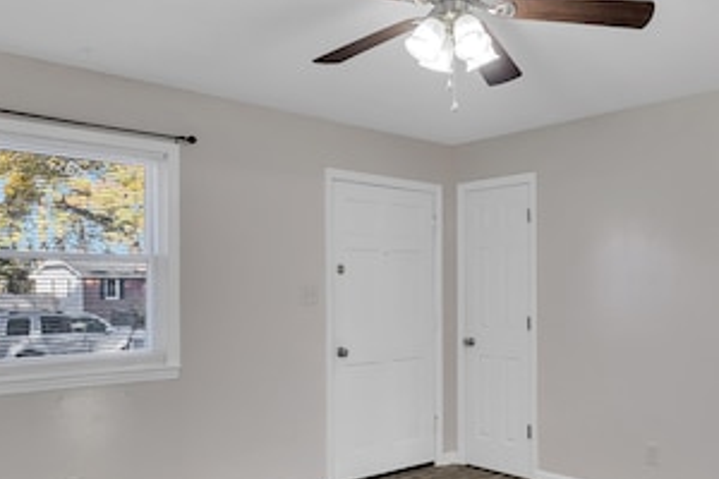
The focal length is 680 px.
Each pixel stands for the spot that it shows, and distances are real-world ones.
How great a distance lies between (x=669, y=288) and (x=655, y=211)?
0.49 metres

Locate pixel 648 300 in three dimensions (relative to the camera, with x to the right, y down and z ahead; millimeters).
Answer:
(1820, 387, 4087)

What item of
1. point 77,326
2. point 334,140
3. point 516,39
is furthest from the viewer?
point 334,140

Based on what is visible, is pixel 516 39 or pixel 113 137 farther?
pixel 113 137

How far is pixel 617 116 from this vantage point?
435cm

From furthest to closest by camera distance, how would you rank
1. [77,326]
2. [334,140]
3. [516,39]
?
[334,140], [77,326], [516,39]

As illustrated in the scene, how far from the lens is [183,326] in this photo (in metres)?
4.06

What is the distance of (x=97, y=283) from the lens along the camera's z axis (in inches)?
151

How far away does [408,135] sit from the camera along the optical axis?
5.18 metres

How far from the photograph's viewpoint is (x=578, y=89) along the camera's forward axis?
391 cm

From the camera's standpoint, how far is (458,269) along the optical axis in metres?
5.39

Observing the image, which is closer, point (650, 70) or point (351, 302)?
point (650, 70)

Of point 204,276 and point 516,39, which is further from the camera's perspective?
point 204,276

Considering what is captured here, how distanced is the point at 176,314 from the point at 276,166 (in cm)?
115

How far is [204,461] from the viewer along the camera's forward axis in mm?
4078

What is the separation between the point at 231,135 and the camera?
4330 mm

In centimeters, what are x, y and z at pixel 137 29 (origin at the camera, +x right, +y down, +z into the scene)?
(-98, -93, 326)

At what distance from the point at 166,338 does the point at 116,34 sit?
64.9 inches

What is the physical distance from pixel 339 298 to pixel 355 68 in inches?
69.0

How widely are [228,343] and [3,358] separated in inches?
46.5

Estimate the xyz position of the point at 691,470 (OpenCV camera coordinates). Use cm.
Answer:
(198, 138, 380)

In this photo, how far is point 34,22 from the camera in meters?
3.21

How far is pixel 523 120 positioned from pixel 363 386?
2198mm
